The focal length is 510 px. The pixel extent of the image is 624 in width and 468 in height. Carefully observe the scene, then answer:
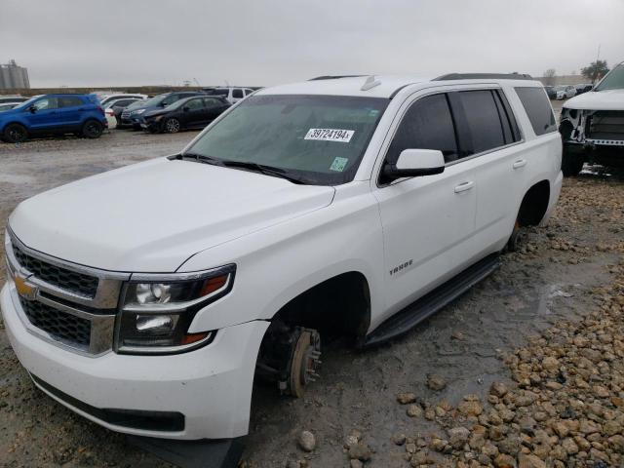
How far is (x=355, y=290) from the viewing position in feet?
9.55

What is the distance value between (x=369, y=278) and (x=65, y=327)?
153 cm

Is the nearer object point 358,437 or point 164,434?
point 164,434

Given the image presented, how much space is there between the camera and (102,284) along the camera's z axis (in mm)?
2039

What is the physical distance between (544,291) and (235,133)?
2941 millimetres

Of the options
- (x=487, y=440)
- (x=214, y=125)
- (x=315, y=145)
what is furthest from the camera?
(x=214, y=125)

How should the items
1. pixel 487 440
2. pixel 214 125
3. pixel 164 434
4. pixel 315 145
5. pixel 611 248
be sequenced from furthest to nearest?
pixel 611 248 > pixel 214 125 > pixel 315 145 > pixel 487 440 > pixel 164 434

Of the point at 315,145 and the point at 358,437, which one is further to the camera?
the point at 315,145

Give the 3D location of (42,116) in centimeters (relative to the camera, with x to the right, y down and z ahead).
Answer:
(-934, -407, 1753)

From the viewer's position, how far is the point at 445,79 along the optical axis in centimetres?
367

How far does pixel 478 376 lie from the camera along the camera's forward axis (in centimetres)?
314

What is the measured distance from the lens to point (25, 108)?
1728cm

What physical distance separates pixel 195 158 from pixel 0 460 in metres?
2.10

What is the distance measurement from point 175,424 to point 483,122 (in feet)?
10.5

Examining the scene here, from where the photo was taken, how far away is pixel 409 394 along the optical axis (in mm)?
2943

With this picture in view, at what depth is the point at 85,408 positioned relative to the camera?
2170 millimetres

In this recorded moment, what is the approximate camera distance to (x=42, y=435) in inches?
102

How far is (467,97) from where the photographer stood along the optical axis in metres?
3.88

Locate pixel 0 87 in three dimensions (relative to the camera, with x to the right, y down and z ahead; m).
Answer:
(-34.48, -16.24, 56.00)

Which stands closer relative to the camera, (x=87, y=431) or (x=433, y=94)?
(x=87, y=431)

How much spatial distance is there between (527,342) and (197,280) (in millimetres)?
2550

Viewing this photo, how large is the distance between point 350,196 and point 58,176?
30.2 ft

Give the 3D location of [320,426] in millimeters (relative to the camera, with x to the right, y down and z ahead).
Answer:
(44, 1025, 2693)
